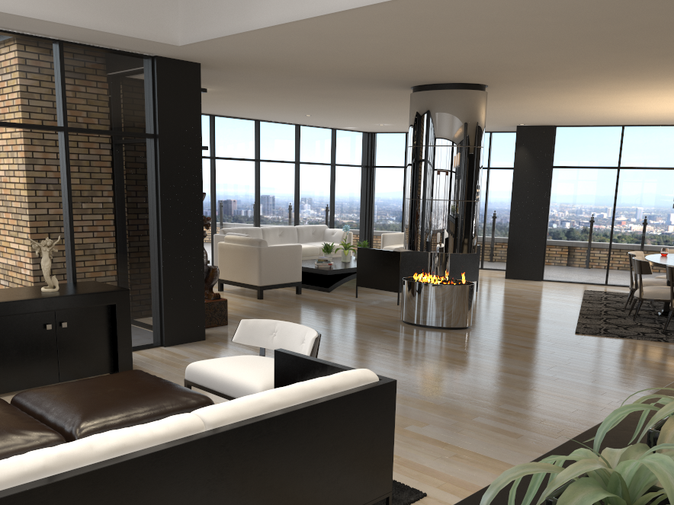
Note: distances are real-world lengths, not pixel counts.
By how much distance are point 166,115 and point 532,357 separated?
4217 millimetres

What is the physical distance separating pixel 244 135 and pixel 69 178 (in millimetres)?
6545

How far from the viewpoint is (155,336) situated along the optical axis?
6674 mm

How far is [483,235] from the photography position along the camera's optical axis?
1382cm

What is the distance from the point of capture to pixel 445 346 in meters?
6.94

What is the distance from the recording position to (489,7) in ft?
14.5

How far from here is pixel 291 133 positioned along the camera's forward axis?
1306cm

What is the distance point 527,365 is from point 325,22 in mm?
3512

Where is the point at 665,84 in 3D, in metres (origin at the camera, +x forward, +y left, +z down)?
(7.24, -3.43, -1.74)

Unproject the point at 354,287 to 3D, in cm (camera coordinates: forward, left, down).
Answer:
(1096, -28, 57)

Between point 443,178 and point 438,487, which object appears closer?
point 438,487

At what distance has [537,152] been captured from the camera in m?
12.1

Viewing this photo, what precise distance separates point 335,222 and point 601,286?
5.36 m

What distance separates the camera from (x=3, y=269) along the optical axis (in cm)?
560

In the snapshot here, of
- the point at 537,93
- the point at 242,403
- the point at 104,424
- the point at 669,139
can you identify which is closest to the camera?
the point at 242,403

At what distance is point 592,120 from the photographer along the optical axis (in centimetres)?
1109

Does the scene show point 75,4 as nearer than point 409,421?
No

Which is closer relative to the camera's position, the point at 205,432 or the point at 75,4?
the point at 205,432

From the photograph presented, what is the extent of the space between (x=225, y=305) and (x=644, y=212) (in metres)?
7.73

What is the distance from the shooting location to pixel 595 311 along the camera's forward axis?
921 cm

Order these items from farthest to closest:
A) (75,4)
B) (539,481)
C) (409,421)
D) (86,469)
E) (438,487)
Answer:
(75,4)
(409,421)
(438,487)
(86,469)
(539,481)

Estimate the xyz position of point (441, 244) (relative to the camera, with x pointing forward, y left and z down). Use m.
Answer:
(7.72, -1.19, -0.09)

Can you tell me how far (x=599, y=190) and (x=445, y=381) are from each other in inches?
296
